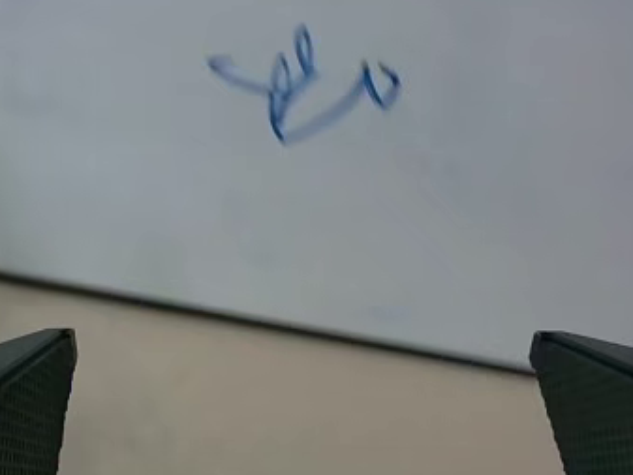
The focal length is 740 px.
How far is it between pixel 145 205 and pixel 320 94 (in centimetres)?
7.8

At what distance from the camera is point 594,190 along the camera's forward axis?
0.241 metres

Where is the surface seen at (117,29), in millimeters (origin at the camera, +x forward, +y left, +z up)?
(235, 64, 67)

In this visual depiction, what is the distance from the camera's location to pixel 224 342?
0.282 meters

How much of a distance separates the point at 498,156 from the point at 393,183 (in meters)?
0.034

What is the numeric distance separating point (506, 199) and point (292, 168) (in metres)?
0.070

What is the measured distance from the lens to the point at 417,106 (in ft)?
0.775

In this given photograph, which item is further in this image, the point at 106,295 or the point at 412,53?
the point at 106,295

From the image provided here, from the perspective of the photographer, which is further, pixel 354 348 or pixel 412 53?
pixel 354 348

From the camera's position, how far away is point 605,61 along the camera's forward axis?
22.0cm

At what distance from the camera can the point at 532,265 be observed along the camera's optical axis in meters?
0.258

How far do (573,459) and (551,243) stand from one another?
165mm

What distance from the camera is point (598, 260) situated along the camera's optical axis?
253 millimetres

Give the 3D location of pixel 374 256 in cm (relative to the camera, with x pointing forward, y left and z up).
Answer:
(26.7, -2.0, -0.7)

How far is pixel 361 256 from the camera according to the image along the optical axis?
268 millimetres

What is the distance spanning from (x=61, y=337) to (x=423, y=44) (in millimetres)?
162

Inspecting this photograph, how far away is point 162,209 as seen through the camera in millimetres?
270

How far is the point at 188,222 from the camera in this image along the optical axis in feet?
0.890

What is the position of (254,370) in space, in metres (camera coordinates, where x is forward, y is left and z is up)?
(0.273, 0.023, -0.050)

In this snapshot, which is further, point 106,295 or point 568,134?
point 106,295

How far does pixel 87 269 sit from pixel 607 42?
0.198 m
